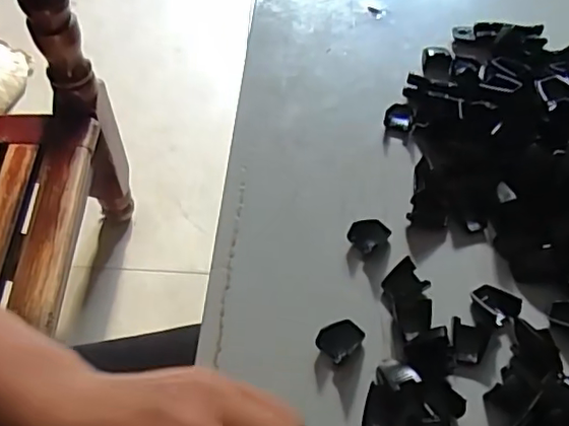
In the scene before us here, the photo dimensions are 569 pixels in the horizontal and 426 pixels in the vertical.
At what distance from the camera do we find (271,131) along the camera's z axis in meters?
0.397

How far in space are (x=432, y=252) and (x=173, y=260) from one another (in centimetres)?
71.7

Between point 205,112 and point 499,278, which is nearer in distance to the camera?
point 499,278

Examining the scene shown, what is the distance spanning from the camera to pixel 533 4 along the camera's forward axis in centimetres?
52.3

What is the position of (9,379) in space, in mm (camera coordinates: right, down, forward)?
(-115, 70, 249)

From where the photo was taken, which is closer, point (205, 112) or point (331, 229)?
point (331, 229)

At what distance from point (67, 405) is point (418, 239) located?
0.209m

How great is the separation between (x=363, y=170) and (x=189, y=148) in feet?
2.603

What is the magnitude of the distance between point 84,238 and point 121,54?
1.623ft

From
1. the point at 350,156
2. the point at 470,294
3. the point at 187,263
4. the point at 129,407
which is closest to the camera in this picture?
the point at 129,407

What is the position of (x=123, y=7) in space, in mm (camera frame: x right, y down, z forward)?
(-416, -531, 1542)

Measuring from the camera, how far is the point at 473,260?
1.136ft

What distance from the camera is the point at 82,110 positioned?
748mm

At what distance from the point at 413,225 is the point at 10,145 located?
1.779ft

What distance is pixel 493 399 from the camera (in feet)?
0.976

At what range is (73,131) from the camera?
732mm

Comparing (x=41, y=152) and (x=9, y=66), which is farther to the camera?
(x=9, y=66)

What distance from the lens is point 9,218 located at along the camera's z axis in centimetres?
66.2

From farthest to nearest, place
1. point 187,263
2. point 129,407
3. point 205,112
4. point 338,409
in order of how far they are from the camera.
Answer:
1. point 205,112
2. point 187,263
3. point 338,409
4. point 129,407

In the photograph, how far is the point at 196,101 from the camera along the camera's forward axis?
122.0cm

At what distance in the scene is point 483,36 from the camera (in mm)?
448

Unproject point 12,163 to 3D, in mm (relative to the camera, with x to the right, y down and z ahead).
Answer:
(-321, -58, 701)
